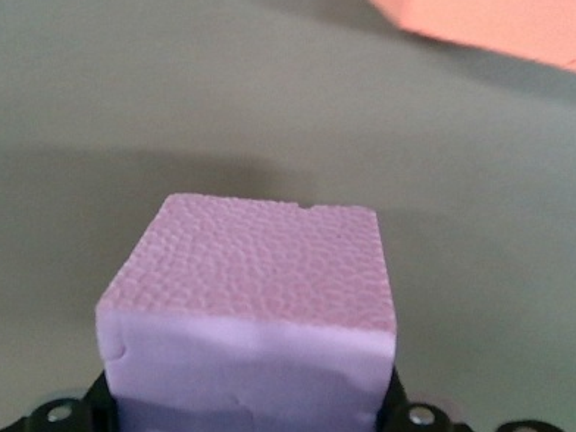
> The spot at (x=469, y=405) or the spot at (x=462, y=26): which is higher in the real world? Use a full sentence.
Of the spot at (x=469, y=405) and the spot at (x=462, y=26), the spot at (x=462, y=26) is higher.
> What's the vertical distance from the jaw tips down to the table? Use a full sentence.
To bring its tips level with the table, the hand must descend 2.4 inches.
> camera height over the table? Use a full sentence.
The lens's height over the table is 7.5 inches.
